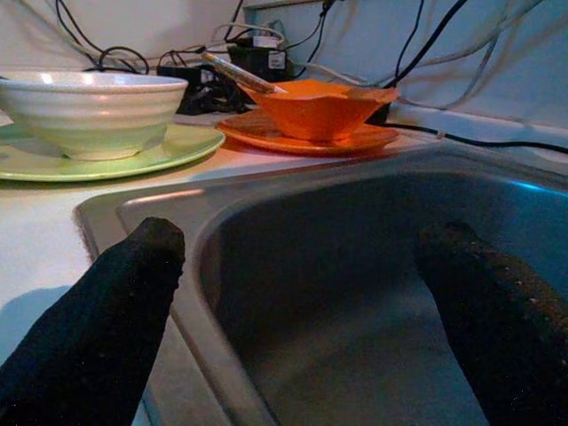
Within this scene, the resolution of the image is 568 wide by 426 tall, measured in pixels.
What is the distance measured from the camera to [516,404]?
0.06m

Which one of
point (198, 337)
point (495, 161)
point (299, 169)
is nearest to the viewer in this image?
point (198, 337)

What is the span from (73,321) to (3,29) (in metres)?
0.84

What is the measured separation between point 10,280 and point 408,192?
0.33 m

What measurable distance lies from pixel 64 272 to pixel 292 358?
22.9 centimetres

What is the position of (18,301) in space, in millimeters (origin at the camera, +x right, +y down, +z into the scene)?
(-112, 39, 148)

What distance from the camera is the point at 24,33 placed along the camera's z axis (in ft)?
2.22

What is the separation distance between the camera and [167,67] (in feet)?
1.93

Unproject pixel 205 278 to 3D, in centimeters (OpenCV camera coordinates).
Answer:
(-4.4, 3.9, 19.7)

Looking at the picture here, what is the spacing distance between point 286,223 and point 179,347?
0.17m

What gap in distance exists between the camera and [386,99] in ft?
1.30

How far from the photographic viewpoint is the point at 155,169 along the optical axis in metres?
0.30

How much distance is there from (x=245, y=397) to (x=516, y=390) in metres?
0.08

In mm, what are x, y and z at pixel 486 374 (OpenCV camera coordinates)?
(40, 33, 70)

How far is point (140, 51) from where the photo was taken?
78.9 cm

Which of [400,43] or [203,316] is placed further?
[400,43]

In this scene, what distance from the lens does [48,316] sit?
0.209 feet

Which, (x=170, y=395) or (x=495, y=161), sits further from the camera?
(x=495, y=161)

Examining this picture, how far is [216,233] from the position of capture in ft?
0.75

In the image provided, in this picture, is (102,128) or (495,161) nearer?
(102,128)

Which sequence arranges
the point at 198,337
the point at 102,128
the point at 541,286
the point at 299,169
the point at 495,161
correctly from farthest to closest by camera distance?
the point at 495,161 > the point at 299,169 > the point at 102,128 > the point at 198,337 > the point at 541,286

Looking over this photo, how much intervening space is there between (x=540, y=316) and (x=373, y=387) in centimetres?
31.3

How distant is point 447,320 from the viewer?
0.08 metres
